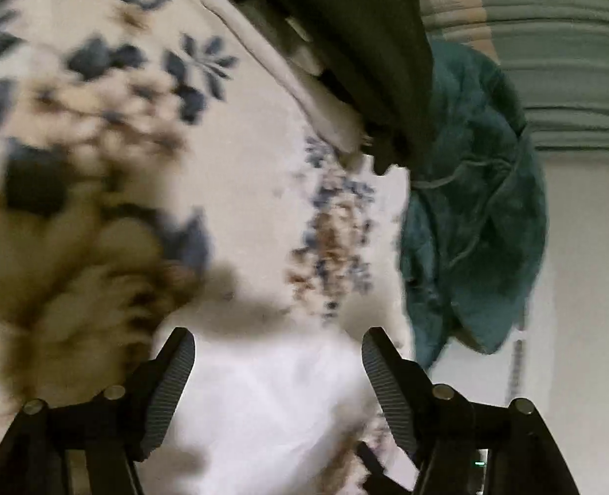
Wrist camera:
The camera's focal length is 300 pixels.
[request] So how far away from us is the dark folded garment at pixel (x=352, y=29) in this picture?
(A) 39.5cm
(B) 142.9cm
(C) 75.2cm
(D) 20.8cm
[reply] D
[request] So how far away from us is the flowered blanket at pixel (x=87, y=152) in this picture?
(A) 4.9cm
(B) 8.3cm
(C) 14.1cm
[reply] C
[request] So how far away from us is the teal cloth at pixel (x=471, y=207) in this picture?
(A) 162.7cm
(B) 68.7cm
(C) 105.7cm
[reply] B
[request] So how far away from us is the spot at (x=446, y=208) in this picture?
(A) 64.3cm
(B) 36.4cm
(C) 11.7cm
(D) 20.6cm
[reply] A
